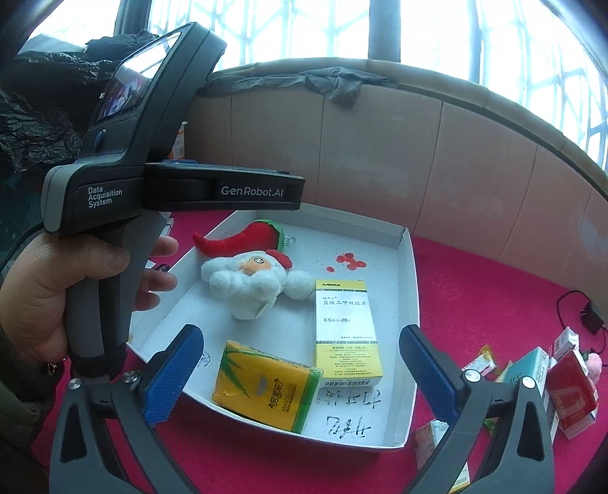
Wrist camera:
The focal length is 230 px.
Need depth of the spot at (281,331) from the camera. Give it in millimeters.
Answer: That's 227 millimetres.
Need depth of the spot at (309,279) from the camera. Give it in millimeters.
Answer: That's 252 millimetres.
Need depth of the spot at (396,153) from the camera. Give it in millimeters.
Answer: That's 343 millimetres.
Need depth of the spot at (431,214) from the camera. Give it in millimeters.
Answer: That's 372 millimetres.
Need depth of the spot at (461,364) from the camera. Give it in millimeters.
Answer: That's 192 millimetres.
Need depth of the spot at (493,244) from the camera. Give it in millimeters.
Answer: That's 341 millimetres.
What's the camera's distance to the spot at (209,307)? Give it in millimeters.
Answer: 244 millimetres.
